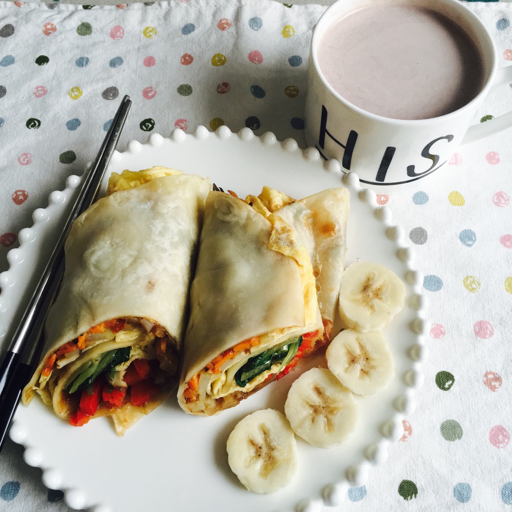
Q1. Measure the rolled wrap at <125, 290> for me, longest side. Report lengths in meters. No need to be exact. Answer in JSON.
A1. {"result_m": 0.13}

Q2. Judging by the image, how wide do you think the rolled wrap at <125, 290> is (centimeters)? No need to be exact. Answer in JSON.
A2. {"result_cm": 6}

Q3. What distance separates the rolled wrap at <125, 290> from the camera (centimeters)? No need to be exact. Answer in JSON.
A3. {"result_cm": 35}

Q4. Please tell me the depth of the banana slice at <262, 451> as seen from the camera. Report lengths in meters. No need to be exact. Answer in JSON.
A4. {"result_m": 0.34}

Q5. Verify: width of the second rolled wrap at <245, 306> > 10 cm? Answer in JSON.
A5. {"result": false}

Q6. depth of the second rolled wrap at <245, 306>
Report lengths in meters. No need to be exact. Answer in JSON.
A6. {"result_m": 0.35}

